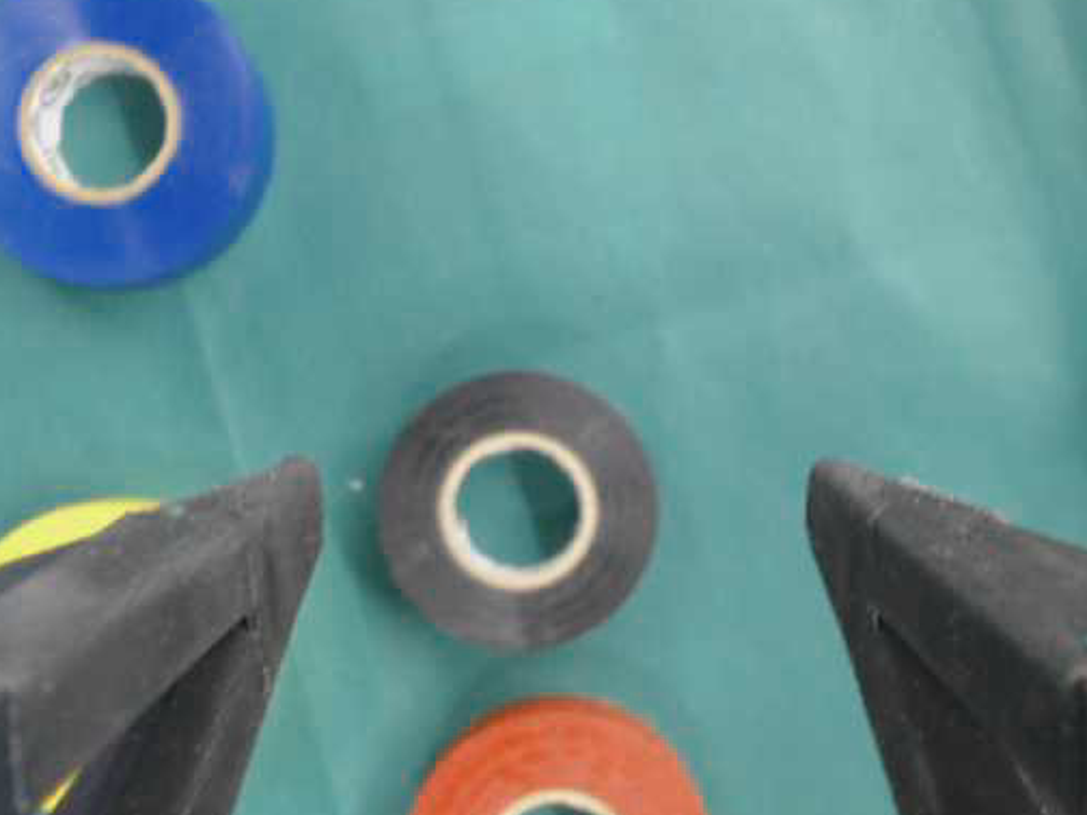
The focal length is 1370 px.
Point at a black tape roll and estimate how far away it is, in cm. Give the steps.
Location: (479, 600)
Edges: (382, 510), (656, 510)
Size in pixels = 656 - 382 = 274 px
Physical size ≈ 6.6 cm
Depth = focal length × physical size / size in pixels = 1370 × 6.6 / 274 = 33.0 cm
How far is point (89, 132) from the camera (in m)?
0.34
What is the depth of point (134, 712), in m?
0.11
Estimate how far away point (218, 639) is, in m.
0.13
